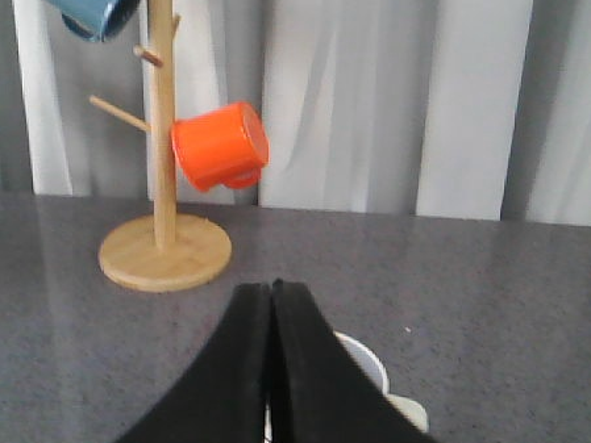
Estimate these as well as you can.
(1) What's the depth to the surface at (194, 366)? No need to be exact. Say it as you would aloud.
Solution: Three inches
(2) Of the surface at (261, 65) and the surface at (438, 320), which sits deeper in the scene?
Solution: The surface at (261, 65)
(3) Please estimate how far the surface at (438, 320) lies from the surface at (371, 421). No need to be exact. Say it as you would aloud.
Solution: Twenty-one inches
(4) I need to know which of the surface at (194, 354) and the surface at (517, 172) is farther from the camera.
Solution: The surface at (517, 172)
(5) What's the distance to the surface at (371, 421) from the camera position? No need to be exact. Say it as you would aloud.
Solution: Three inches
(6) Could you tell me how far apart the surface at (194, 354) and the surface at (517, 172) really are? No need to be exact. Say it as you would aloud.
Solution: Seventeen inches
